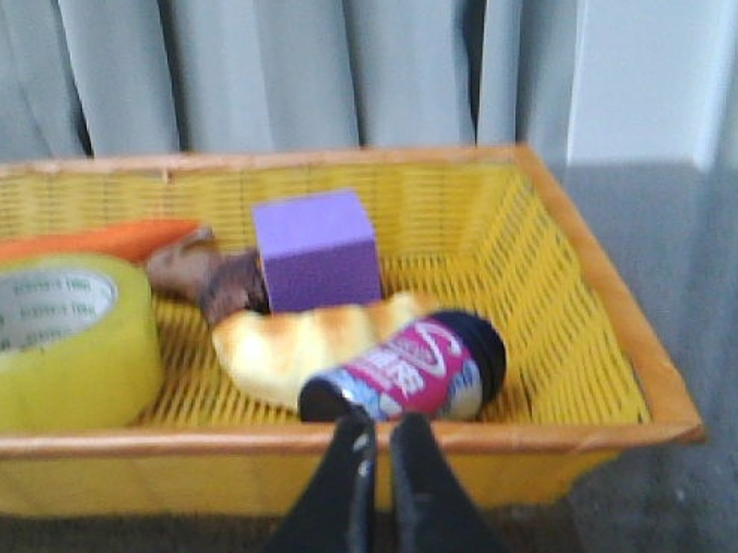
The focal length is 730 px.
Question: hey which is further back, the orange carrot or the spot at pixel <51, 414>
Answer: orange carrot

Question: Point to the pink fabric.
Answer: pink fabric not visible

